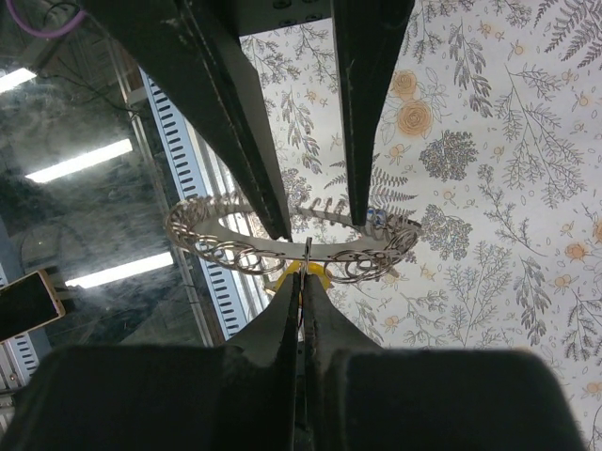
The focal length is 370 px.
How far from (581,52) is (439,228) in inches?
9.19

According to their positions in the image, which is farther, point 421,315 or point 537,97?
point 421,315

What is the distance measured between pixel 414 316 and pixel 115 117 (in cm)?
47.6

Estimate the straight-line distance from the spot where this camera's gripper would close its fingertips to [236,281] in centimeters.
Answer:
36.9

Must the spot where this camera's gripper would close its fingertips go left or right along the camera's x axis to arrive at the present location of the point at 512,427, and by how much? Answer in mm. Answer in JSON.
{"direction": "right", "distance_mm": 18}

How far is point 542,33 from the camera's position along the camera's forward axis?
1.267ft

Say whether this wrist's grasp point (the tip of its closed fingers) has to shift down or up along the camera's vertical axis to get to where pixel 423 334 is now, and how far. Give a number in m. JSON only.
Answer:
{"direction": "down", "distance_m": 0.115}

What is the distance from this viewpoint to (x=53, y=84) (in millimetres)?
507

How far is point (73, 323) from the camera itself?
1.865 ft

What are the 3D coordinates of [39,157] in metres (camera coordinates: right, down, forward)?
(-0.387, -0.106, 0.531)

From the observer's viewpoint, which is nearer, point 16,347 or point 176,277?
point 176,277

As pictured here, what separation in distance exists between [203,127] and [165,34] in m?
0.026

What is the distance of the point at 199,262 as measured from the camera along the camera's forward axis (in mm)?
510

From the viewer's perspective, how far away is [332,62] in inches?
16.98

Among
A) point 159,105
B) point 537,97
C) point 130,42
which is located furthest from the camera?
point 159,105

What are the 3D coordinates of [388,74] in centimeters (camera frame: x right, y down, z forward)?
(2.2, -4.0, 9.4)

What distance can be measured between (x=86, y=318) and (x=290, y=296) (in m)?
0.574

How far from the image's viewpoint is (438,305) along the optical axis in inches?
17.99

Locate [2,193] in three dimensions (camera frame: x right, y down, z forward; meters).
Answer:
(-0.460, -0.056, 0.554)

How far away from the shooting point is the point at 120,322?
0.552 meters

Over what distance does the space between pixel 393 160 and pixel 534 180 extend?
15.9 centimetres

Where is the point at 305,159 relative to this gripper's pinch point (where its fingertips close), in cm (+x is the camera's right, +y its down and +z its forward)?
(0.2, -10.6, 30.8)

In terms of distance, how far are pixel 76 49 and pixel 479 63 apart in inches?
20.15

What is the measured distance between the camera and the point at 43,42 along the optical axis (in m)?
0.499

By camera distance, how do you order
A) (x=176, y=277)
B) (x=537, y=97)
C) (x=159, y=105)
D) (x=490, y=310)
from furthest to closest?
(x=176, y=277) → (x=159, y=105) → (x=490, y=310) → (x=537, y=97)

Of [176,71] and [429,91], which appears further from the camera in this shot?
[429,91]

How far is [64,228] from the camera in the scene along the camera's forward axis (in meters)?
0.543
